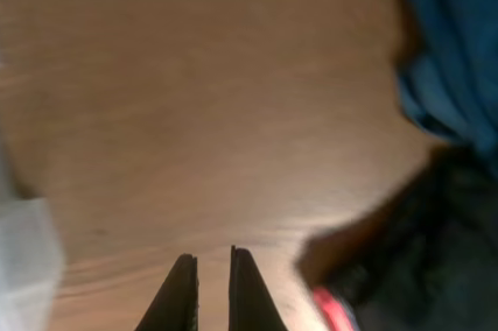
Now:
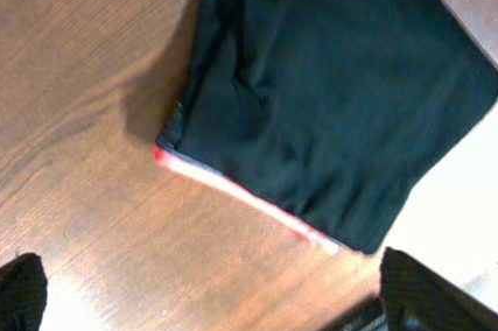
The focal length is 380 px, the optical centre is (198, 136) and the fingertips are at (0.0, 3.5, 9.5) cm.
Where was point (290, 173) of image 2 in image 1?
out of view
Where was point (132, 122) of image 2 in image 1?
[305, 260]
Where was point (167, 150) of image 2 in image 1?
[336, 300]
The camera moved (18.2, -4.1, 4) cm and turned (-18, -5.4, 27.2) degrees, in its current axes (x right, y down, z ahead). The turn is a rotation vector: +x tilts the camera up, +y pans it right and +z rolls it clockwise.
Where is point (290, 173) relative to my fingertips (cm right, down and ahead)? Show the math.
In image 1: out of view, so can't triangulate
Estimated depth ≈ 27.6 cm
Right of the camera = (x − centre x) × depth ÷ focal length = (290 − 198) × 27.6 ÷ 380 = 6.7 cm
Down from the camera = (y − centre y) × depth ÷ focal length = (173 − 136) × 27.6 ÷ 380 = 2.7 cm
Offset = (right, down, depth) − fingertips = (6.7, 2.7, 27.6) − (0.0, 3.5, 9.5) = (6.7, -0.8, 18.1) cm
Between the fingers? no
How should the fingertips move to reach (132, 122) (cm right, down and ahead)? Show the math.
In image 1: (305, 260)
Lens distortion: small
Corrected for the turn = (305, 260) rotated by (18, 5.4, -27.2) degrees = (358, 72)
Parallax in x = 358 − 132 = 226 px
Pixels from centre = 358 − 198 = 160 px
Depth = (focal length × move right − pixels from centre × move ahead) ÷ parallax = (380 × 18.2 − 160 × 4) ÷ 226 = (6916 − 640) ÷ 226 = 6276 ÷ 226 = 27.8 cm
Right of the camera = (x − centre x) × depth ÷ focal length = (132 − 198) × 27.8 ÷ 380 = -4.8 cm
Down from the camera = (y − centre y) × depth ÷ focal length = (122 − 136) × 27.8 ÷ 380 = -1.0 cm
Offset = (right, down, depth) − fingertips = (-4.8, -1.0, 27.8) − (0.0, 3.5, 9.5) = (-4.8, -4.5, 18.3) cm
Between the fingers? no
